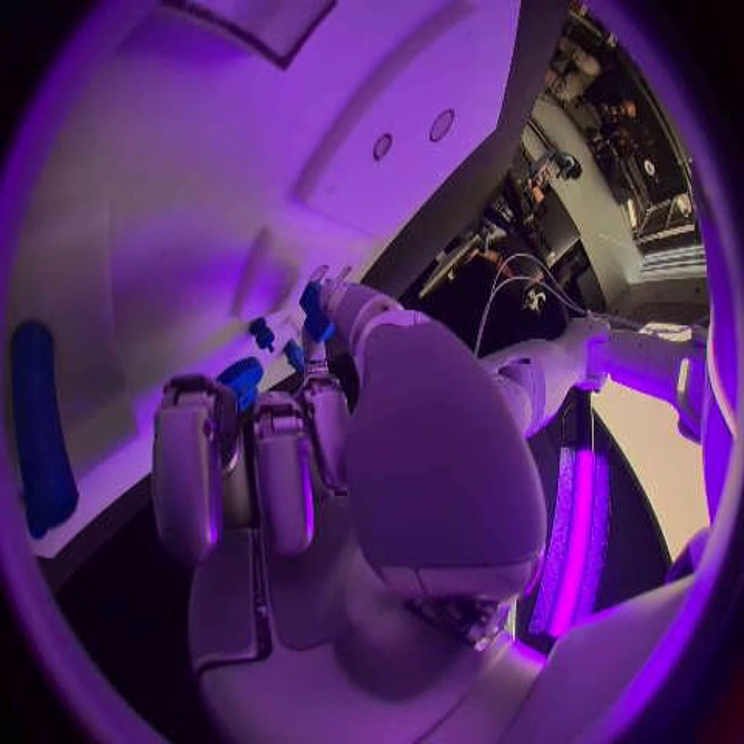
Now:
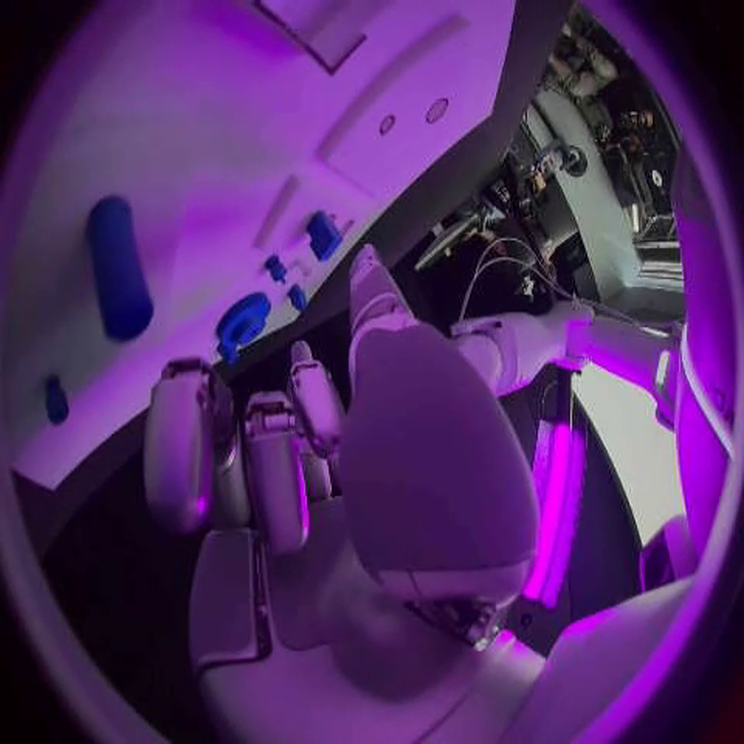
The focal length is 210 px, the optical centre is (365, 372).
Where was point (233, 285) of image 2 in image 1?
[214, 358]
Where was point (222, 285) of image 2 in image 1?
[200, 361]
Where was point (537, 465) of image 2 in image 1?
[559, 495]
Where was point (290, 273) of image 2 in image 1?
[281, 333]
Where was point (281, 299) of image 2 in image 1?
[274, 360]
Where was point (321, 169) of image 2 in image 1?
[302, 214]
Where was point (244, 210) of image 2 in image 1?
[206, 278]
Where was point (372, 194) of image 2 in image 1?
[370, 233]
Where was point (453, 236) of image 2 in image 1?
[455, 259]
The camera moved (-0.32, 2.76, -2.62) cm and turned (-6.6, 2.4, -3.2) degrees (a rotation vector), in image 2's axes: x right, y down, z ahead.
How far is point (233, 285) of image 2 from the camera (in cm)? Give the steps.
In image 1: (214, 358)
Lens distortion: too large to triangulate
Depth by eye ≈ 14.3 cm
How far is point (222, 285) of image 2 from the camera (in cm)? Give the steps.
In image 1: (200, 361)
Lens distortion: too large to triangulate
Depth by eye ≈ 13.1 cm
